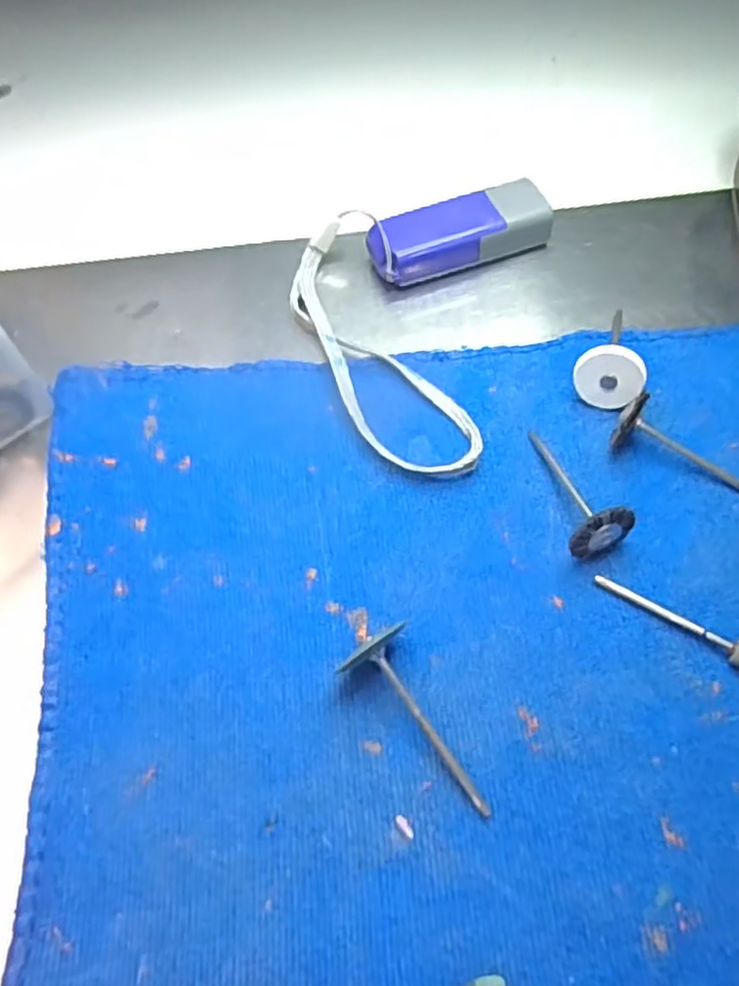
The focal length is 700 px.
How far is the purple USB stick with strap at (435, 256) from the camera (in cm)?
22.2
